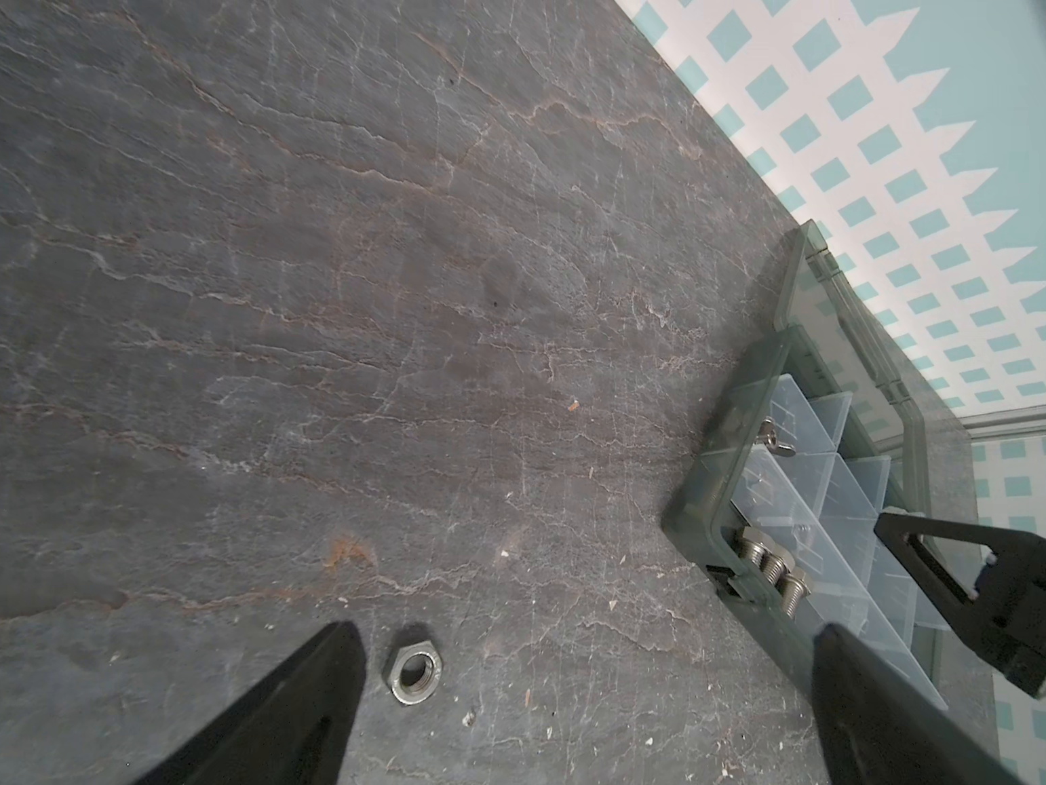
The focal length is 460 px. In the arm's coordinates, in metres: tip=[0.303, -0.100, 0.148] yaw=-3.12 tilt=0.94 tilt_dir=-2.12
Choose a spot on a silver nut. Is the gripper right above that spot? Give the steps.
Silver nut: at (412, 675)
Going straight down, the gripper lands at: (390, 590)
Error right in the image ~ 0.012 m
Error up in the image ~ -0.033 m
Image right, in the arm's axes = (cos(yaw), sin(yaw)) = (cos(-3.12), sin(-3.12)) = (-1.000, -0.022)
Image up, in the arm's axes = (-sin(yaw), cos(yaw)) = (0.022, -1.000)
Move = error right * image right + error up * image up = 0.012 * (-1.000, -0.022) + (-0.033) * (0.022, -1.000) = (-0.013, 0.033) m
Goal = tip + move = (0.303, -0.100) + (-0.013, 0.033) = (0.290, -0.067) m
Distance to move = sqrt((-0.013)**2 + 0.033**2) = 0.035 m
Lined up (within 0.02 m)? 0.035 >= 0.02, so no
